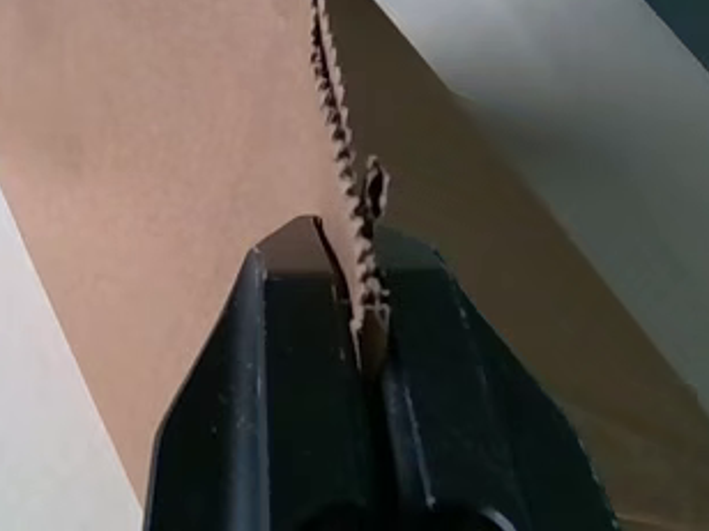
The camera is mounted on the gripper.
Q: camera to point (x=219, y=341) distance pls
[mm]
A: 72
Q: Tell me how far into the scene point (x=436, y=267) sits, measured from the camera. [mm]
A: 78
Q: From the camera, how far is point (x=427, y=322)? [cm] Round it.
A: 7
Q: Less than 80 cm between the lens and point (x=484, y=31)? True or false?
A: True
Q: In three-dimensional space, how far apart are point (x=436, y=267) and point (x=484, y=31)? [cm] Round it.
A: 25
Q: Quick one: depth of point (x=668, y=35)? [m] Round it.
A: 0.31
